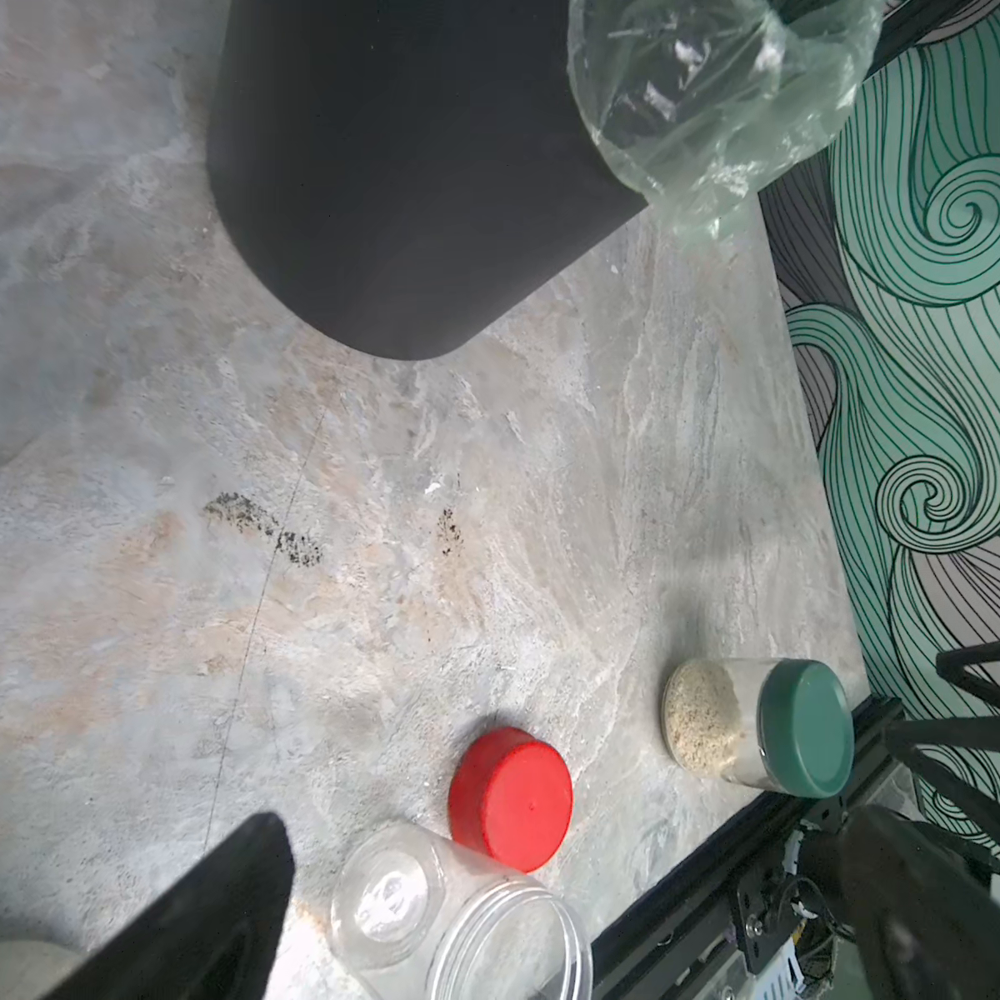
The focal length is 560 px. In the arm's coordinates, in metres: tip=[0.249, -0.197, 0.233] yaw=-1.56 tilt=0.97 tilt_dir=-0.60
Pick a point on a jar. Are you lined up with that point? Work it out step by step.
Jar: at (757, 720)
Going straight down, the gripper lands at: (257, 735)
Gap right in the picture ≈ 0.279 m
Gap up in the picture ≈ -0.002 m
Picture right, in the arm's axes = (cos(yaw), sin(yaw)) = (cos(-1.56), sin(-1.56)) = (0.011, -1.000)
Picture up, in the arm's axes = (-sin(yaw), cos(yaw)) = (1.000, 0.011)
Move = gap right × picture right + gap up × picture up = 0.279 × (0.011, -1.000) + (-0.002) × (1.000, 0.011) = (0.001, -0.279) m
Goal = tip + move = (0.249, -0.197) + (0.001, -0.279) = (0.250, -0.476) m
Distance to move = √(0.001² + (-0.279)²) = 0.279 m
Lined up (within 0.02 m)? 0.279 ≥ 0.02, so no
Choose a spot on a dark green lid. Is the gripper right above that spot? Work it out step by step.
Dark green lid: at (807, 723)
Going straight down, the gripper lands at: (257, 735)
Gap right in the picture ≈ 0.295 m
Gap up in the picture ≈ -0.004 m
Picture right, in the arm's axes = (cos(yaw), sin(yaw)) = (cos(-1.56), sin(-1.56)) = (0.011, -1.000)
Picture up, in the arm's axes = (-sin(yaw), cos(yaw)) = (1.000, 0.011)
Move = gap right × picture right + gap up × picture up = 0.295 × (0.011, -1.000) + (-0.004) × (1.000, 0.011) = (-0.001, -0.295) m
Goal = tip + move = (0.249, -0.197) + (-0.001, -0.295) = (0.248, -0.492) m
Distance to move = √((-0.001)² + (-0.295)²) = 0.295 m
Lined up (within 0.02 m)? 0.295 ≥ 0.02, so no
